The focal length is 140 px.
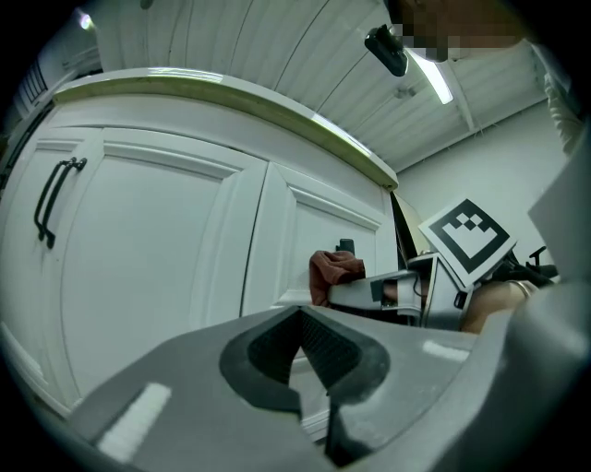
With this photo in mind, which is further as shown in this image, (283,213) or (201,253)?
(283,213)

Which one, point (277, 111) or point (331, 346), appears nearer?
point (331, 346)

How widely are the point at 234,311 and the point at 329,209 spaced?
197mm

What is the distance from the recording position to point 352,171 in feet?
0.94

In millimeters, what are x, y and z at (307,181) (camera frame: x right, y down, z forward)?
(19, -88, 211)

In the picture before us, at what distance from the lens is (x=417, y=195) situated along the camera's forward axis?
1.90m

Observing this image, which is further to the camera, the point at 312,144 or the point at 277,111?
the point at 312,144

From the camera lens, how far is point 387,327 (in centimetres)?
6.2

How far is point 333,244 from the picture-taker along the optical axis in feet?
0.72

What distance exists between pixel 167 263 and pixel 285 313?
0.13 meters

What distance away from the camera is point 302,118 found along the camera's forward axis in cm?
20.3

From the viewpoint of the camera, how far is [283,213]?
0.18 meters

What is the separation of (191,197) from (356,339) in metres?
0.20

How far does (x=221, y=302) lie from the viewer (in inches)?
4.98

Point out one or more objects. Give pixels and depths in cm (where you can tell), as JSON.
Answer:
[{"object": "reddish-brown cloth", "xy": [333, 272], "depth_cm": 14.2}, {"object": "cabinet door", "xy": [156, 248]}, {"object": "black pull handle", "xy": [52, 199]}]

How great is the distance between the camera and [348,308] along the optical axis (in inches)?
5.44

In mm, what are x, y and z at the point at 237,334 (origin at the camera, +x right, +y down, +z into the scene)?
(-31, 53, 63)

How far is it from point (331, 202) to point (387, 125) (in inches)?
102.23
